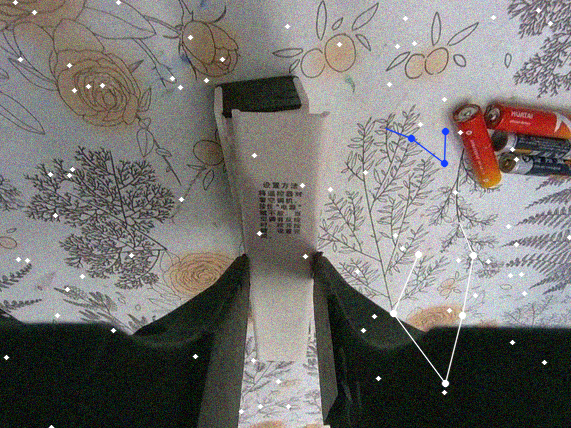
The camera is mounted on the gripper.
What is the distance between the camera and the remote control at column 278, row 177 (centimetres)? 11.6 cm.
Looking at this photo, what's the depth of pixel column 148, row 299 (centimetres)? 19.5 cm.
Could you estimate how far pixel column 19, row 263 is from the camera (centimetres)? 16.4 cm.
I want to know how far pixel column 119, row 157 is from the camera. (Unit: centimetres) 13.4 cm.
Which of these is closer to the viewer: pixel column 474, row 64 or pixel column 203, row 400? Pixel column 203, row 400.
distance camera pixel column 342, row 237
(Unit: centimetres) 18.3 cm.
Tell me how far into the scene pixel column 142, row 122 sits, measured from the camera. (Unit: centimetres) 12.6 cm.
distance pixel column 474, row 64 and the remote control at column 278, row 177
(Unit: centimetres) 8.5 cm.
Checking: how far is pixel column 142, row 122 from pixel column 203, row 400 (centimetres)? 10.0 cm.
